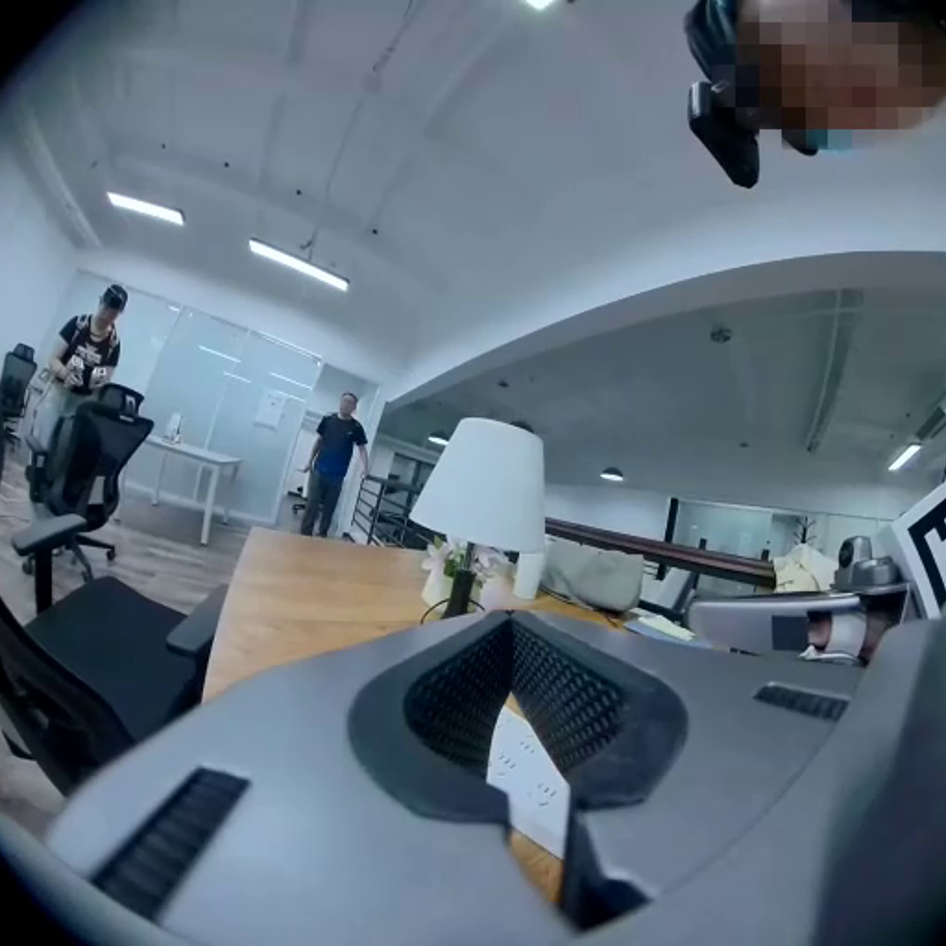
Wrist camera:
For the lamp located at column 485, row 490, the width is 17.2 cm.
